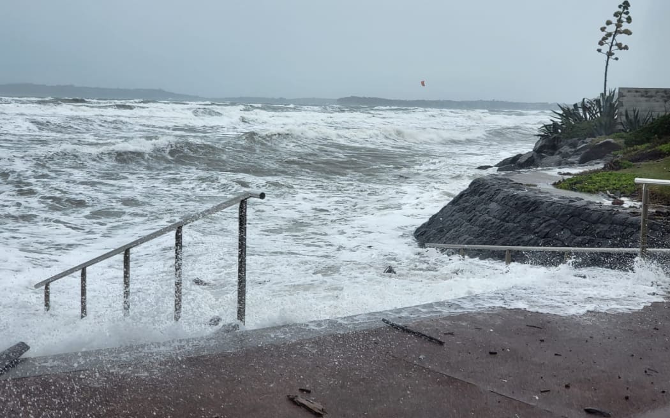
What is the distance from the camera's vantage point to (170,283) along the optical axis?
823 cm

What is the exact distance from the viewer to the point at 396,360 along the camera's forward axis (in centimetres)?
405

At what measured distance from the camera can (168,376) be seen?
3.71m

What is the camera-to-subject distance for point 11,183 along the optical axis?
53.6 feet

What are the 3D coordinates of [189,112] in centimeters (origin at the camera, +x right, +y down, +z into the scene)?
(-1141, -760, 4694)

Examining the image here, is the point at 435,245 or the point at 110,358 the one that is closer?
the point at 110,358

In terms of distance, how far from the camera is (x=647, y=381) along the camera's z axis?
151 inches

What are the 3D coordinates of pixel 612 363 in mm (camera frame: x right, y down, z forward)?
(1909, 1065, 4113)

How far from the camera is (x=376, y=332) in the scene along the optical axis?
14.8 ft

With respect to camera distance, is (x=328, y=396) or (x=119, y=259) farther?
(x=119, y=259)

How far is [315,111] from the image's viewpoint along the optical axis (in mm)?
59438

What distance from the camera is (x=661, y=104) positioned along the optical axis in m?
20.3

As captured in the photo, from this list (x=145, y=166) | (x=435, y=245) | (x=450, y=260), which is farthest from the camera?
(x=145, y=166)

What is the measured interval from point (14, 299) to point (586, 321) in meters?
6.50

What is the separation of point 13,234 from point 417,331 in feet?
30.5

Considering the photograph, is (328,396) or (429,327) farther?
(429,327)

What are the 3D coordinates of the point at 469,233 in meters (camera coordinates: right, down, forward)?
(2.29, 0.42, 10.20)

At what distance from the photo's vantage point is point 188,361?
3939mm

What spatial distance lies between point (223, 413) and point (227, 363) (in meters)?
0.64

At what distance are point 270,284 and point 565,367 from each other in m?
5.09

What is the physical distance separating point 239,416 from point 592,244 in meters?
6.25

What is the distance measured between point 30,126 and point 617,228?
3089 centimetres

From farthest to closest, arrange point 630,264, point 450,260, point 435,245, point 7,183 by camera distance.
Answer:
point 7,183
point 450,260
point 435,245
point 630,264
